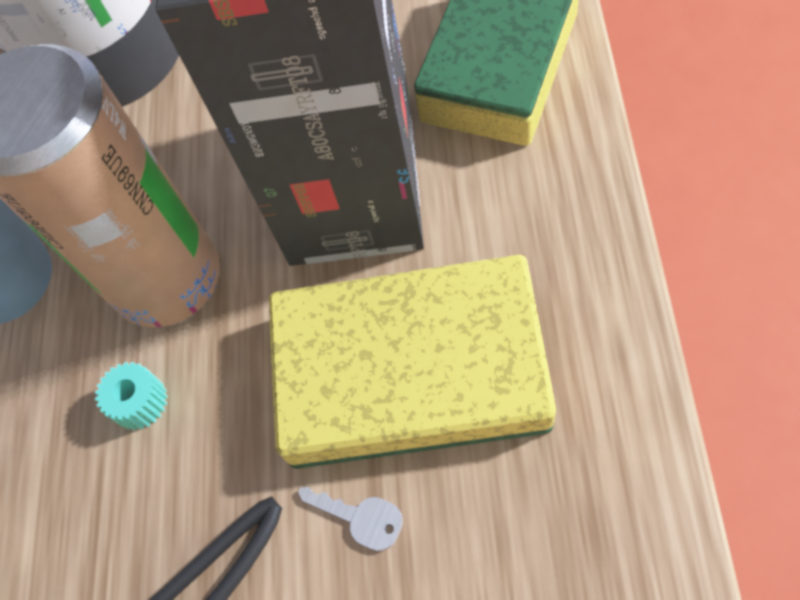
Tell me the distance from the viewpoint to the sponge at x=408, y=363.
A. 1 inch B. 14 inches C. 3 inches D. 6 inches
B
In three-dimensional space, how far apart are the gear at x=124, y=389 and the spot at x=582, y=164?
A. 2 inches B. 9 inches C. 1 inch D. 5 inches
B
Compute the norm of the vector from the sponge at x=408, y=363 to the spot at x=250, y=366.
3 inches
How far is it from the can at x=98, y=189 over to the key at x=362, y=518?
A. 6 inches B. 11 inches C. 4 inches D. 18 inches
A
Depth check: which is nearer the camera, the can at x=98, y=189 or the gear at x=124, y=389?
A. the gear B. the can
B
